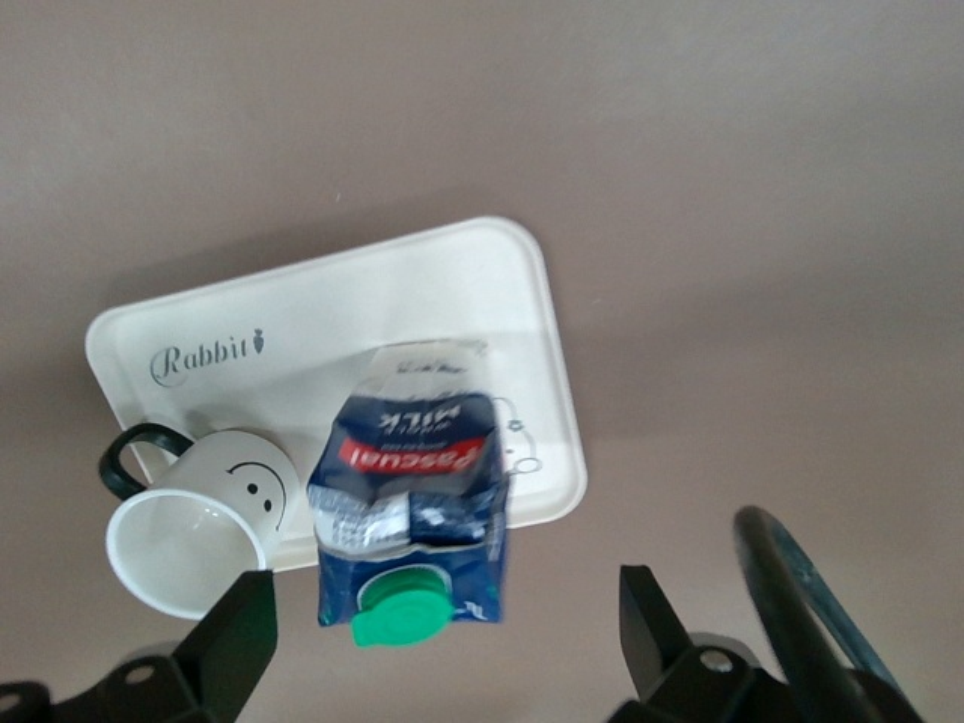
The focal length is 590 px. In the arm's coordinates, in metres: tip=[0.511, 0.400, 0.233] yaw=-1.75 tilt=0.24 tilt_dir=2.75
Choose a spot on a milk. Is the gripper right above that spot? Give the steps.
Milk: pixel (410, 505)
Spot straight below the gripper: (483, 334)
Offset right in the picture: about -0.020 m
Offset up in the picture: about -0.012 m
Picture right, in the arm's axes = (cos(yaw), sin(yaw)) = (cos(-1.75), sin(-1.75)) = (-0.178, -0.984)
Picture up, in the arm's axes = (-sin(yaw), cos(yaw)) = (0.984, -0.178)
Move = offset right * picture right + offset up * picture up = -0.020 * (-0.178, -0.984) + (-0.012) * (0.984, -0.178) = (-0.008, 0.022) m
Goal = tip + move = (0.511, 0.400) + (-0.008, 0.022) = (0.503, 0.422) m
Length of the move = sqrt((-0.008)^2 + 0.022^2) = 0.023 m
Lined up (within 0.02 m)? 0.023 >= 0.02, so no
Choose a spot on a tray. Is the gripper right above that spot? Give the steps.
Tray: pixel (452, 286)
Spot straight below the gripper: (483, 334)
Offset right in the picture: about -0.019 m
Offset up in the picture: about 0.031 m
Picture right, in the arm's axes = (cos(yaw), sin(yaw)) = (cos(-1.75), sin(-1.75)) = (-0.178, -0.984)
Picture up, in the arm's axes = (-sin(yaw), cos(yaw)) = (0.984, -0.178)
Move = offset right * picture right + offset up * picture up = -0.019 * (-0.178, -0.984) + 0.031 * (0.984, -0.178) = (0.034, 0.013) m
Goal = tip + move = (0.511, 0.400) + (0.034, 0.013) = (0.545, 0.413) m
Length of the move = sqrt(0.034^2 + 0.013^2) = 0.036 m
Lined up (within 0.02 m)? 0.036 >= 0.02, so no
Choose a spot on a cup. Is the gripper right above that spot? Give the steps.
Cup: pixel (196, 520)
Spot straight below the gripper: (483, 334)
Offset right in the picture: about -0.193 m
Offset up in the picture: about -0.120 m
Picture right, in the arm's axes = (cos(yaw), sin(yaw)) = (cos(-1.75), sin(-1.75)) = (-0.178, -0.984)
Picture up, in the arm's axes = (-sin(yaw), cos(yaw)) = (0.984, -0.178)
Move = offset right * picture right + offset up * picture up = -0.193 * (-0.178, -0.984) + (-0.120) * (0.984, -0.178) = (-0.084, 0.211) m
Goal = tip + move = (0.511, 0.400) + (-0.084, 0.211) = (0.427, 0.611) m
Length of the move = sqrt((-0.084)^2 + 0.211^2) = 0.227 m
Lined up (within 0.02 m)? 0.227 >= 0.02, so no
